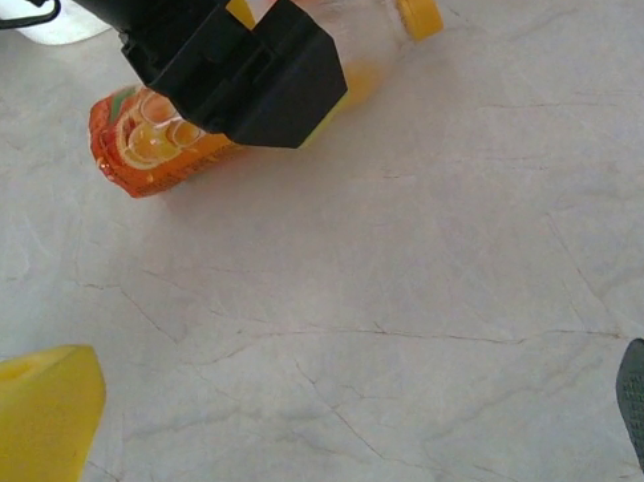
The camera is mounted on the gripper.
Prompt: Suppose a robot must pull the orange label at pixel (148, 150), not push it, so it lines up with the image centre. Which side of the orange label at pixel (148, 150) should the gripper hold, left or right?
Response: right

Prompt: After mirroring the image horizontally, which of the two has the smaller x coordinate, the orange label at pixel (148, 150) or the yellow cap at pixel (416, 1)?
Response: the yellow cap

